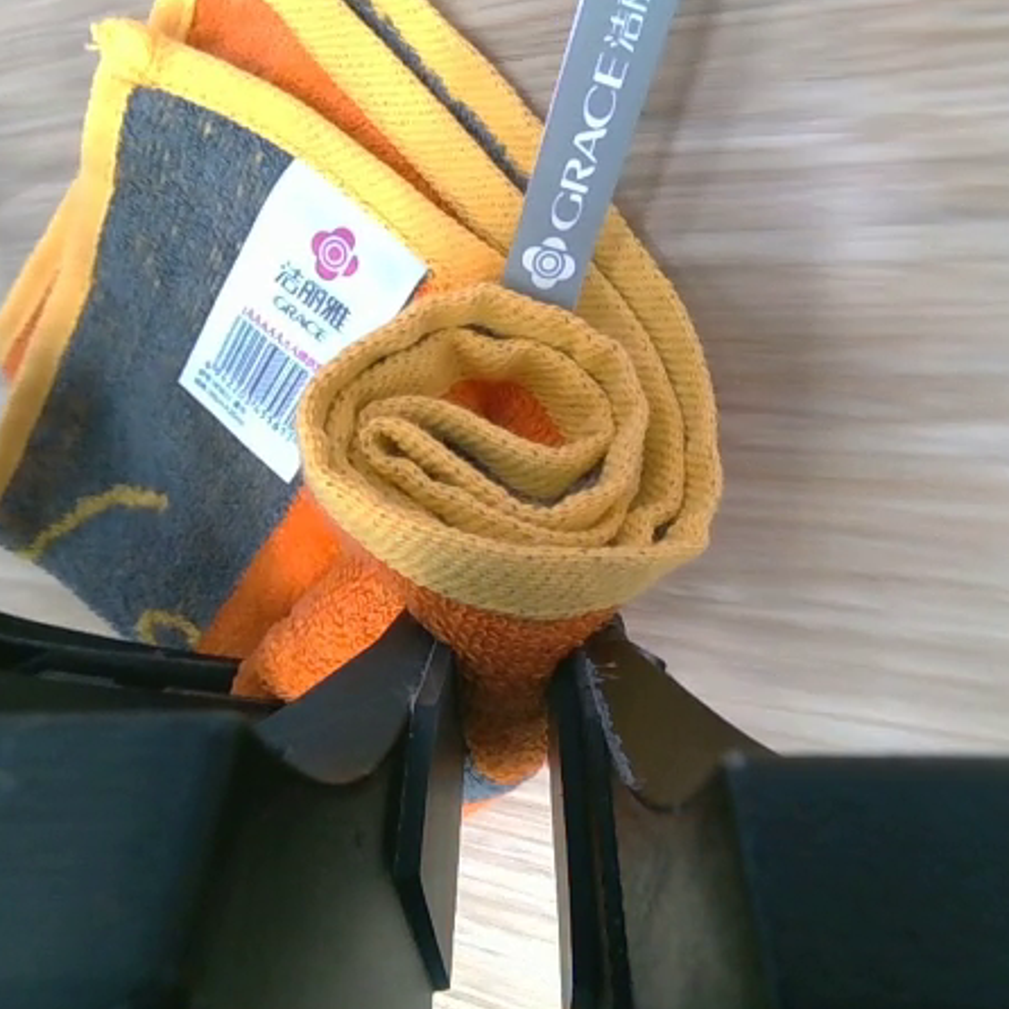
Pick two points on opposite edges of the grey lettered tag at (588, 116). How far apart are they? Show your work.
Actual size ≈ 1.2 cm
Edges: (551, 104), (632, 132)
Size in the image = √((632 − 551)² + (132 − 104)²) = 86 px
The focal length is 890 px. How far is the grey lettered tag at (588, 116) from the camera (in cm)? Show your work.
Distance from the camera = focal length × actual size / size in the image = 890 × 1.2 / 86 = 12.4 cm
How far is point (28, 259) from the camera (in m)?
0.203
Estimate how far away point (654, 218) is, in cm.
14.3
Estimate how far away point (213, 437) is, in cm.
17.8
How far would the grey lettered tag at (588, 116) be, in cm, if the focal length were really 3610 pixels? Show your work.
Distance from the camera = focal length × actual size / size in the image = 3610 × 1.2 / 86 = 50.4 cm
